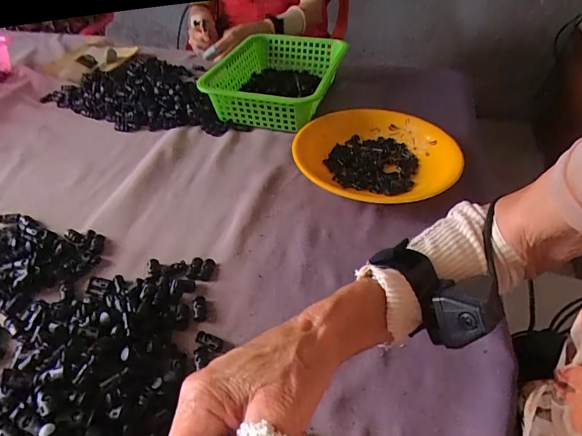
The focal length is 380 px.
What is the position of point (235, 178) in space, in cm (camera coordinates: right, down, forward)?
(-8.8, -6.2, 61.0)

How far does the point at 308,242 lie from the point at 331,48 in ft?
1.684

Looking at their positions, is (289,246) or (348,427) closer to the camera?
(348,427)

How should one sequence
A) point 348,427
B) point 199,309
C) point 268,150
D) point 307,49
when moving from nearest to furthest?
point 348,427 < point 199,309 < point 268,150 < point 307,49

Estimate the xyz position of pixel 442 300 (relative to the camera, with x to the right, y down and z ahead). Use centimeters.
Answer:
(9.5, 5.2, 24.2)

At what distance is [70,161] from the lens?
0.624m

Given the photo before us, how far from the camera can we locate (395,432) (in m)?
0.325

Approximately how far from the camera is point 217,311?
0.417 meters

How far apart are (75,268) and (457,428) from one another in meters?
0.430

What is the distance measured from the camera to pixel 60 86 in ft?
2.627

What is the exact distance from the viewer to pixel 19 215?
0.521 m

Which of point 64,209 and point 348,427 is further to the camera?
point 64,209

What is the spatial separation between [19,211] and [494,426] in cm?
61.9

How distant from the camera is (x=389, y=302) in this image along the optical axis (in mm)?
255

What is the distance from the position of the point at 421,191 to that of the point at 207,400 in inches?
16.24

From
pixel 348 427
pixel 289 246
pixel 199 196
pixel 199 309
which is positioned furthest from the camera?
pixel 199 196

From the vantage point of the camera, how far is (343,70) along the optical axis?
2.534 ft

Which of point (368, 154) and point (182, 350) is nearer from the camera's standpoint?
point (182, 350)

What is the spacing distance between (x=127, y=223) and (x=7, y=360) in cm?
19.7

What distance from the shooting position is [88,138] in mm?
682

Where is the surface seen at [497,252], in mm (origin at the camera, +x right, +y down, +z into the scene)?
(168, 28, 313)

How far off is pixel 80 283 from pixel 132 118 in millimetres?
375

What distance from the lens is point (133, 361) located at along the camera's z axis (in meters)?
0.343
